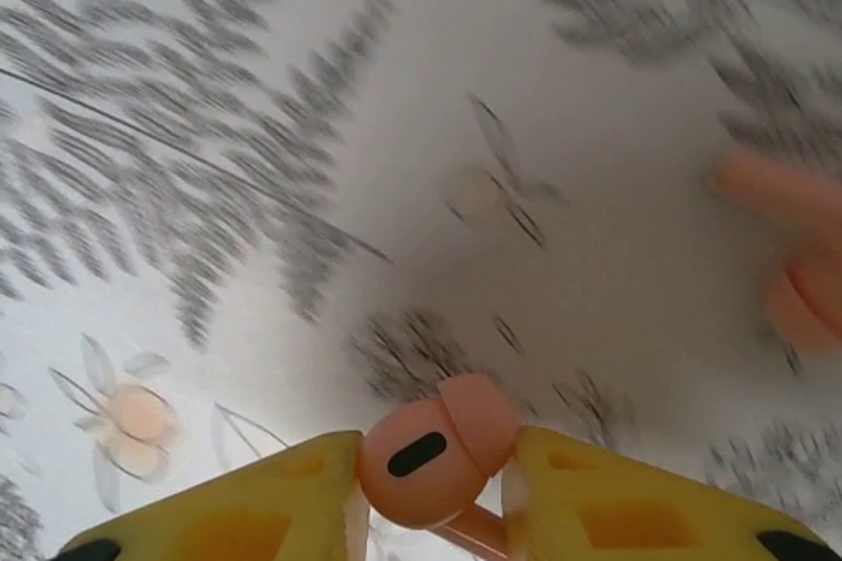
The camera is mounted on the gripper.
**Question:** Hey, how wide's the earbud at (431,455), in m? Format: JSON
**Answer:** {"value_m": 0.015}

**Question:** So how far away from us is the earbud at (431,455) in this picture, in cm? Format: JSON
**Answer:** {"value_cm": 8.5}

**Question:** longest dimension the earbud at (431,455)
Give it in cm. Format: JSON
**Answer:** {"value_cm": 2.2}

